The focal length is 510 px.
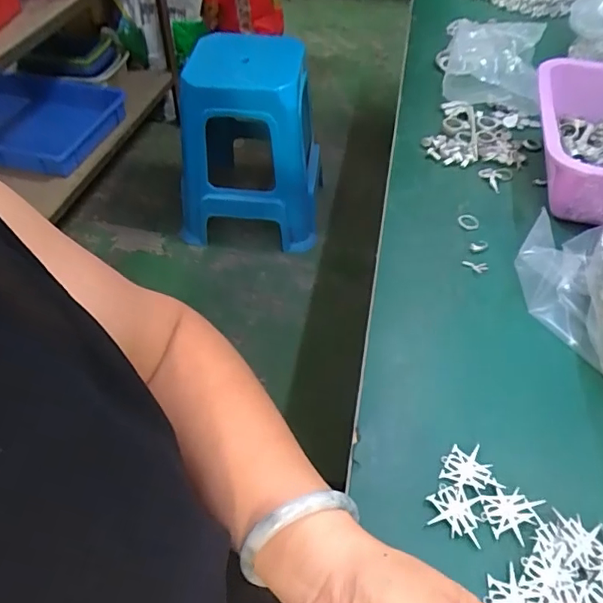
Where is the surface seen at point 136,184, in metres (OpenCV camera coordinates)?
(-0.536, -0.380, 1.648)

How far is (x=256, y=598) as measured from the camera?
318mm

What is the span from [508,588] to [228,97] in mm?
1131

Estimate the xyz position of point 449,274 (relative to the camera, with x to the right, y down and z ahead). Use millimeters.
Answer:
(136, -25, 465)

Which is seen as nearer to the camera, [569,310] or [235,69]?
[569,310]

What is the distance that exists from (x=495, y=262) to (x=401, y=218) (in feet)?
0.327

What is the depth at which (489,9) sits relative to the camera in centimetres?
83.2

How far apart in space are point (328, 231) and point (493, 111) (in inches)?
38.51

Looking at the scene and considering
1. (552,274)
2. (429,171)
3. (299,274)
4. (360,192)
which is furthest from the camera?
(360,192)

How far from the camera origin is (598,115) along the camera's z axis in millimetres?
629

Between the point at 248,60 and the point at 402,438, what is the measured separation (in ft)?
3.433

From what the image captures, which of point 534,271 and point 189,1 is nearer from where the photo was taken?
point 534,271

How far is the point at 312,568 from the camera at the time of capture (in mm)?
242

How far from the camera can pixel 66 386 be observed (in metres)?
0.208

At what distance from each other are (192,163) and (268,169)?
401 millimetres

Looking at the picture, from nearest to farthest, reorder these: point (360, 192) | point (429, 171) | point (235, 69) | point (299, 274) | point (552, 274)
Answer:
point (552, 274) < point (429, 171) < point (235, 69) < point (299, 274) < point (360, 192)

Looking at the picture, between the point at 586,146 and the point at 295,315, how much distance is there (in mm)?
902

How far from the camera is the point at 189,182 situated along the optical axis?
1.422m

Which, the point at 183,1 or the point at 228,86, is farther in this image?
the point at 183,1

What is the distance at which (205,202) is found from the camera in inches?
55.41

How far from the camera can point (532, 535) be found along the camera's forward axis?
1.047ft

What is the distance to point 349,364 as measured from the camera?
4.100ft

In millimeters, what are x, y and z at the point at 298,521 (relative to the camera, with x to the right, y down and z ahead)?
(-2, 111, 255)
